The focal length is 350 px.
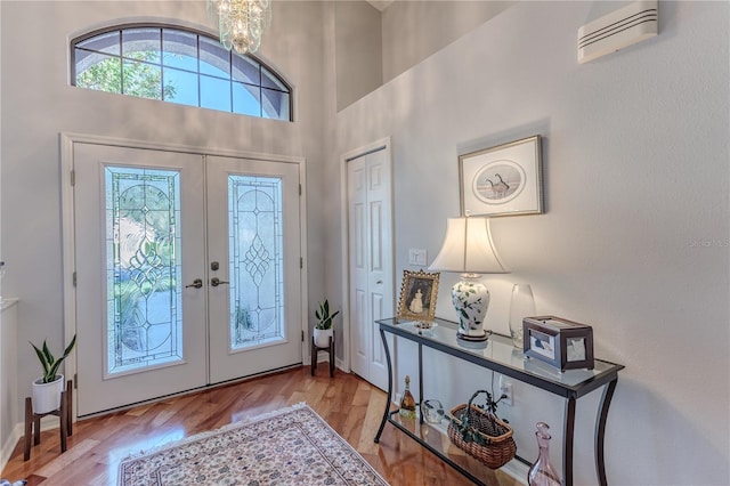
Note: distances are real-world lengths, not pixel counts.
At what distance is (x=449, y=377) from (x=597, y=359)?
0.95 metres

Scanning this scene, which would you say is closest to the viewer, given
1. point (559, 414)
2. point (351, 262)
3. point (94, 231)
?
point (559, 414)

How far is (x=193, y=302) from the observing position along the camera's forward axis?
296cm

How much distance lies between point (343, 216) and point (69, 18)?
2.52 meters

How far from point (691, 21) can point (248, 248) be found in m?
3.12

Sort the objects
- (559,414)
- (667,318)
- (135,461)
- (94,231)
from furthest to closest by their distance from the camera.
(94,231)
(135,461)
(559,414)
(667,318)

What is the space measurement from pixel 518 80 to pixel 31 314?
3440mm

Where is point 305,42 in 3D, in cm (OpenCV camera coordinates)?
(-62, -206, 359)

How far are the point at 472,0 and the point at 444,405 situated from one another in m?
3.16

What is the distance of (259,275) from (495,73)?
251 cm

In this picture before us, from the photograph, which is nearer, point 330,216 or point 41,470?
point 41,470

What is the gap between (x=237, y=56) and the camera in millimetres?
3354

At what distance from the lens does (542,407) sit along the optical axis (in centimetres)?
178

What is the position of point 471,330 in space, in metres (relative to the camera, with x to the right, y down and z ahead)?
(0.56, 0.46, 1.84)

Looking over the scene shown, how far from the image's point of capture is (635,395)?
1.45 m

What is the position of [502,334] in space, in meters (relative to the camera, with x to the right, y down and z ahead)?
(0.77, 0.51, 1.96)

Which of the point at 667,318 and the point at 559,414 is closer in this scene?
the point at 667,318

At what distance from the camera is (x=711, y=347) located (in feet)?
4.17

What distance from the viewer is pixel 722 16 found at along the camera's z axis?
1235mm

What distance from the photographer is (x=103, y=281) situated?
261 centimetres

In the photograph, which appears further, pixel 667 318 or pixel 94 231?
pixel 94 231

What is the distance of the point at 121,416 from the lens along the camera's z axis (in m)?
2.57

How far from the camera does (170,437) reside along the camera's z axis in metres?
2.30
